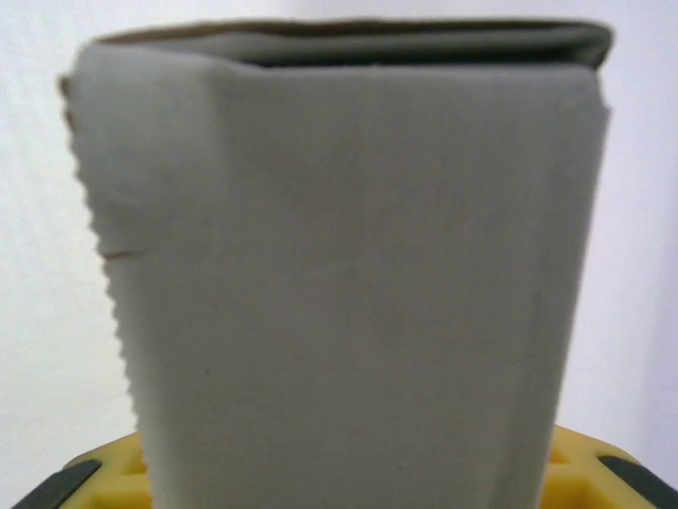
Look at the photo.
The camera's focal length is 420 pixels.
1. Which lies at the greater depth: the spot at pixel (34,382) or the spot at pixel (644,336)?
It's the spot at pixel (644,336).
2. Which lies at the greater depth: the spot at pixel (635,287) or the spot at pixel (13,129)?
It's the spot at pixel (635,287).
3. Which lies at the greater depth: the spot at pixel (73,308) or the spot at pixel (646,128)?
It's the spot at pixel (646,128).
4. camera to the spot at pixel (617,246) distance pls
Answer in centimeters.
About 35.9 cm.
5. Work out how far the spot at pixel (34,382) is from the spot at pixel (646,128). Answer in centimeters.
Somewhere around 44.2 cm.
6. Estimate the distance that separates the spot at pixel (73,308) and the spot at pixel (13,129). Answer in centimeters.
Estimated: 6.0 cm.
7. Distance from the spot at pixel (644,336) to the spot at pixel (617,246), in centimeters?
Looks like 13.6 cm.
